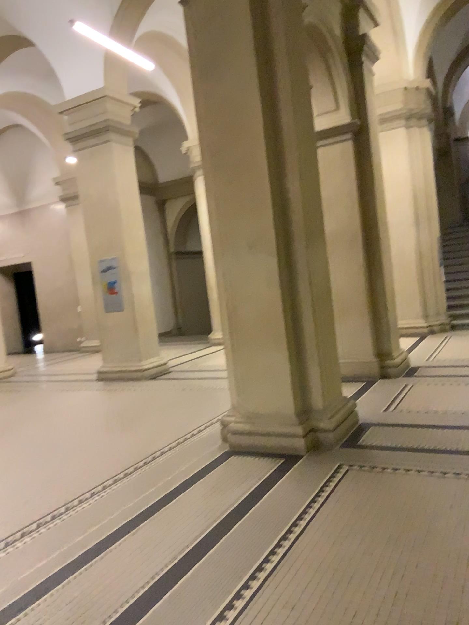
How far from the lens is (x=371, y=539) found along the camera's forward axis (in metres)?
2.75

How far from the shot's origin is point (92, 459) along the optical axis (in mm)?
4648

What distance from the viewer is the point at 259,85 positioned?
13.9 feet

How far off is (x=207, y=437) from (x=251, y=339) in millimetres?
1173

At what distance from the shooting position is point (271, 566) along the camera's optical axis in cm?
260

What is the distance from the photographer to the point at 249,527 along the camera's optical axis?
3035 mm

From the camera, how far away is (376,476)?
3.59m

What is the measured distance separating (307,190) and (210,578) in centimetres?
312

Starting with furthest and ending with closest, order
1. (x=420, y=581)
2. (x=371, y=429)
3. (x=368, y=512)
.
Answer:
1. (x=371, y=429)
2. (x=368, y=512)
3. (x=420, y=581)

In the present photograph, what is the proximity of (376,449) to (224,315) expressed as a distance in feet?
5.45

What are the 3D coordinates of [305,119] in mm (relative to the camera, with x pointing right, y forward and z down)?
(614, 4445, -1589)

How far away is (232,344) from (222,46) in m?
2.47

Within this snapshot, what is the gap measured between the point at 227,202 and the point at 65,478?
2628 millimetres

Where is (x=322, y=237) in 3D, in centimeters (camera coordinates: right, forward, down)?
(79, 463, -61)

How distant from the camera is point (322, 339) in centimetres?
445

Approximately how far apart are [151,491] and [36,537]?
2.74 feet

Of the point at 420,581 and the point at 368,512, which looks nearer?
the point at 420,581

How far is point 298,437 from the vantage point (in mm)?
4266

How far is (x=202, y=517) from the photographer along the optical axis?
3.25 m

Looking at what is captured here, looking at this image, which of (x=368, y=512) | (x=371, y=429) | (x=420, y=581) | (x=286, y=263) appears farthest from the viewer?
(x=371, y=429)

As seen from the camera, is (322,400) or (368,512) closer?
(368,512)

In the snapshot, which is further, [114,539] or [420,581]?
[114,539]

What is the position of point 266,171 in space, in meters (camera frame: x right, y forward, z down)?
(0.27, 4.23, -1.10)
